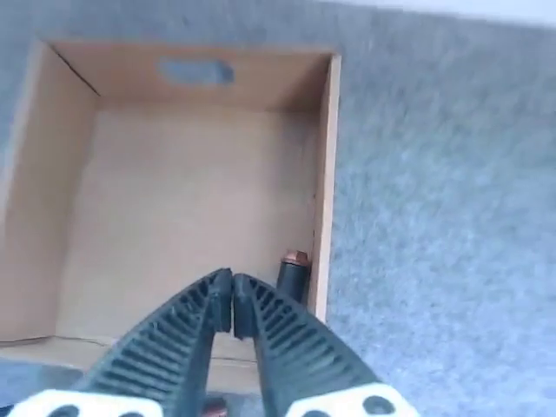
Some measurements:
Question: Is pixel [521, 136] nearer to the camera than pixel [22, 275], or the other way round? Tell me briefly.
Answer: That's pixel [22, 275].

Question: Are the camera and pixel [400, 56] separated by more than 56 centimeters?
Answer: No.

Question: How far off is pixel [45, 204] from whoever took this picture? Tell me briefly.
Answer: 24.7 centimeters, roughly.

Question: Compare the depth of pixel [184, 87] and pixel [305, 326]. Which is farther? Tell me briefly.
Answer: The farther one is pixel [184, 87].

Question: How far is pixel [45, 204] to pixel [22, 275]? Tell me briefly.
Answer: Roughly 4.5 centimeters.

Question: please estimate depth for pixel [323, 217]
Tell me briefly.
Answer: Its depth is about 20.2 centimeters.

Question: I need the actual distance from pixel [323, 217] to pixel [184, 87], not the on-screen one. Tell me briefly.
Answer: Just about 14.2 centimeters.

